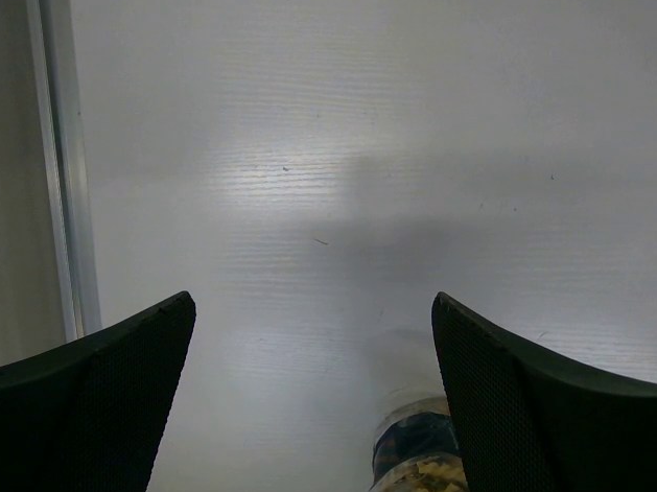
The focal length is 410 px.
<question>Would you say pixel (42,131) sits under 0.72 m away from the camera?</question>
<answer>Yes.</answer>
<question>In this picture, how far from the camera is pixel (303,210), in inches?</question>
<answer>~11.6 in.</answer>
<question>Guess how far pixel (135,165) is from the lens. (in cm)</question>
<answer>~29.8 cm.</answer>
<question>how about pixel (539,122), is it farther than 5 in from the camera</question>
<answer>Yes.</answer>
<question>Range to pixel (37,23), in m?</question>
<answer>~0.297 m.</answer>
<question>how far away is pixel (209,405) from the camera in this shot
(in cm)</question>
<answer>~32.4 cm.</answer>
